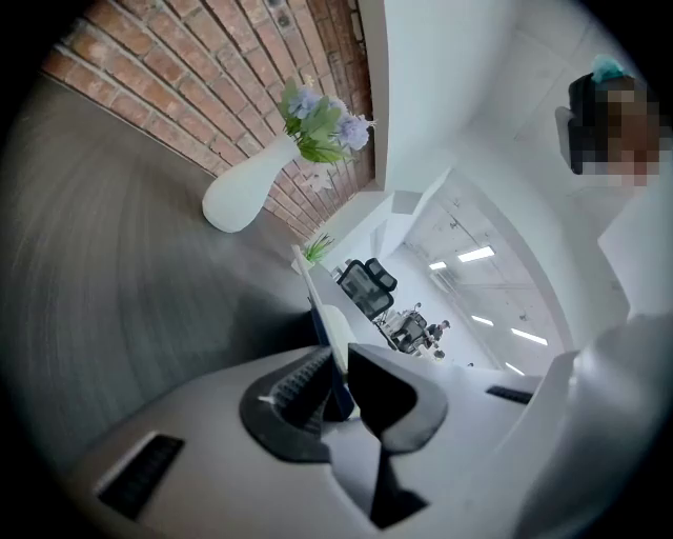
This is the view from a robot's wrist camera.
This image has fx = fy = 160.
- the spot at (414,212) distance from lens: 131.6cm
- closer to camera (the spot at (347,317) vs the spot at (386,136)): the spot at (347,317)
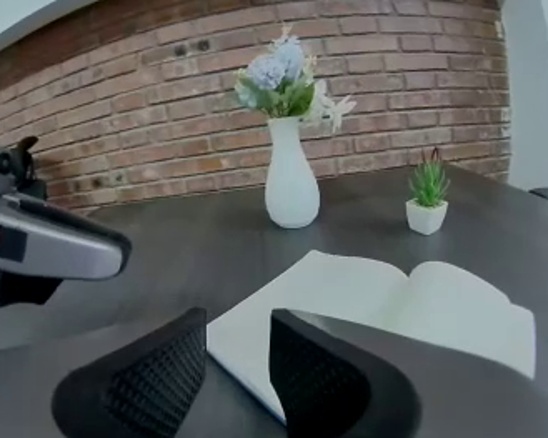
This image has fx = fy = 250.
- the spot at (347,375) distance from lens: 7.1cm
- closer to camera (the spot at (353,212) vs the spot at (420,35)): the spot at (353,212)
